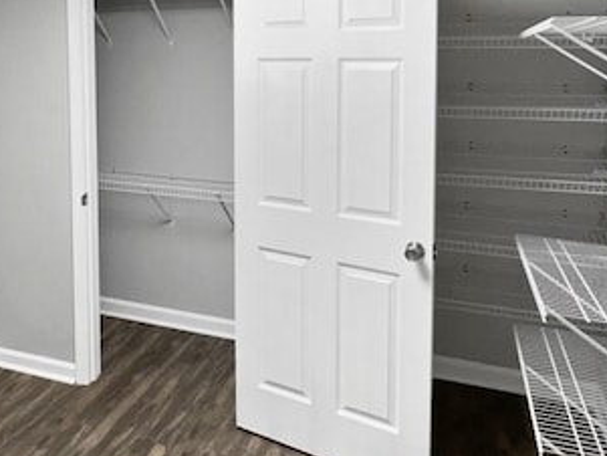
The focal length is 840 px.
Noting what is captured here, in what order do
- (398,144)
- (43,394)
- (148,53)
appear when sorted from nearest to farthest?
(398,144) → (43,394) → (148,53)

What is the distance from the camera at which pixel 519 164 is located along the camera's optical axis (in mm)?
4021

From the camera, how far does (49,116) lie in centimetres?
386

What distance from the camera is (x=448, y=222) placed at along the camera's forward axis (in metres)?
4.16

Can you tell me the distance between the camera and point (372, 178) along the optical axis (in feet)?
10.1

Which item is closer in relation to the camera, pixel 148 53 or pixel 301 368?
pixel 301 368

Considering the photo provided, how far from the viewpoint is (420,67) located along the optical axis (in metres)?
2.93

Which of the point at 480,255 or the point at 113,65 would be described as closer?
the point at 480,255

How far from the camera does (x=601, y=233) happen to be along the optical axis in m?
3.95

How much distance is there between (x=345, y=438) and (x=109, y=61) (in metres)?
2.75

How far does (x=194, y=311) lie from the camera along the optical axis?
16.2 feet

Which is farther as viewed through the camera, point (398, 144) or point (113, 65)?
point (113, 65)

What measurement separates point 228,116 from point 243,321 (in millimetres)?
1561

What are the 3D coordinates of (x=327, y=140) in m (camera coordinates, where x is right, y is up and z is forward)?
(0.08, 0.32, 3.15)

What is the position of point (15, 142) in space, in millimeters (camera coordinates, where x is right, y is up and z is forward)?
(-1381, 416, 3925)

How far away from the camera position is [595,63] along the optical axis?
3.89 meters

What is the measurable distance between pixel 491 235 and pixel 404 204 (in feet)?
3.99

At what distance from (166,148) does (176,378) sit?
4.61ft

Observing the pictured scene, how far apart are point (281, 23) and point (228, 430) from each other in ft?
5.50

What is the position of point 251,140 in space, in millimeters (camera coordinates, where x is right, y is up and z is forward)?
(-212, 343, 3348)

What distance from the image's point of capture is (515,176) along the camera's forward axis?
394 cm

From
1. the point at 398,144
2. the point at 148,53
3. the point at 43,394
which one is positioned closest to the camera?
the point at 398,144

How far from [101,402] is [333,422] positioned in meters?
1.17
